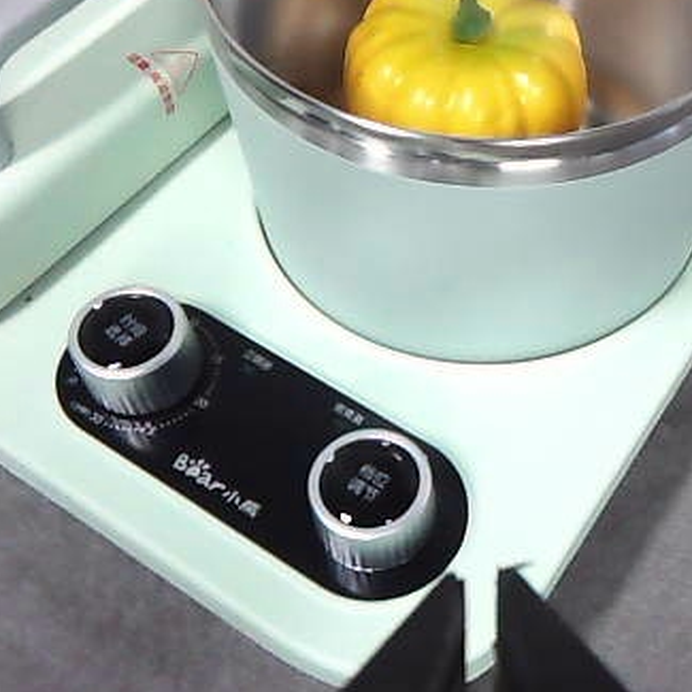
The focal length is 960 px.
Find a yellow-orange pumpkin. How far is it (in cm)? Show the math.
Position in the image: (465, 58)
Endpoints: (346, 54), (582, 54)
Apparent span = 582 - 346 = 236 px
True span ~ 7.4 cm
Depth = focal length * true span / apparent span = 960 * 7.4 / 236 = 30.1 cm
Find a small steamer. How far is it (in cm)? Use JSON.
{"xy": [503, 228], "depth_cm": 24.1}
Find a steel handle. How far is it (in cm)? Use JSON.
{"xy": [15, 37], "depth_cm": 27.1}
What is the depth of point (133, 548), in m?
0.267
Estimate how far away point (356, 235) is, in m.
0.257
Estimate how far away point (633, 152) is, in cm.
23.0
